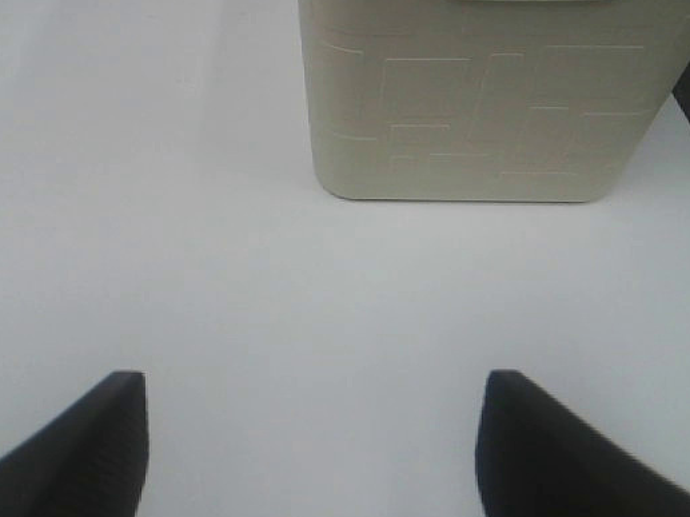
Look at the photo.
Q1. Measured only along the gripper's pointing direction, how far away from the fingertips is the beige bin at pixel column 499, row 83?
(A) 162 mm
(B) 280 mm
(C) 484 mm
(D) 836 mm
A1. B

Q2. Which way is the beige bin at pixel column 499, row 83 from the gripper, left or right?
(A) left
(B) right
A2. B

